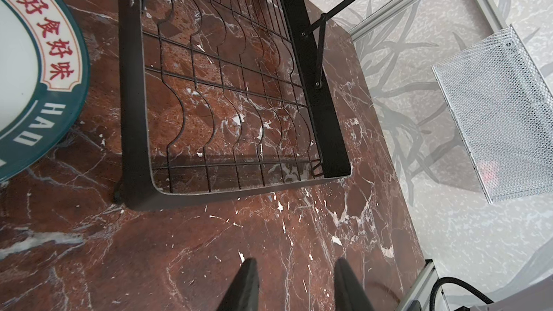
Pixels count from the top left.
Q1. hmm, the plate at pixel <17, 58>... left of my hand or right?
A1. Left.

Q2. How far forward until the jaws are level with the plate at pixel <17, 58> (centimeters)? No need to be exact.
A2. 12cm.

